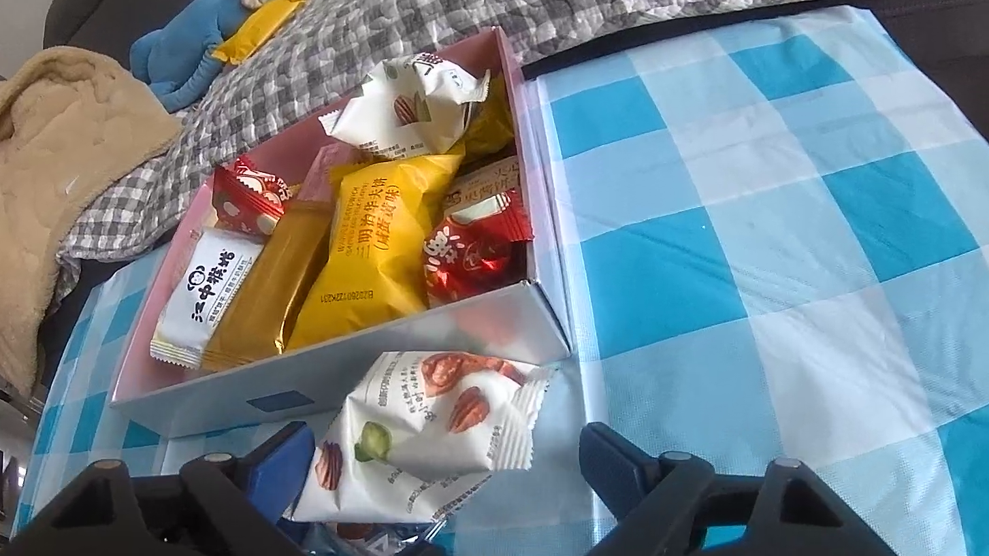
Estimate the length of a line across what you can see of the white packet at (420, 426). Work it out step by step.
Physical span ~ 5.0 cm
Opposite edges: (418, 521), (422, 352)
Span in pixels = sqrt((422 - 418)**2 + (521 - 352)**2) = 169 px
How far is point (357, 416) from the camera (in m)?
0.143
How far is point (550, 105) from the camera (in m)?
0.268
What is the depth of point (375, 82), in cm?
22.2
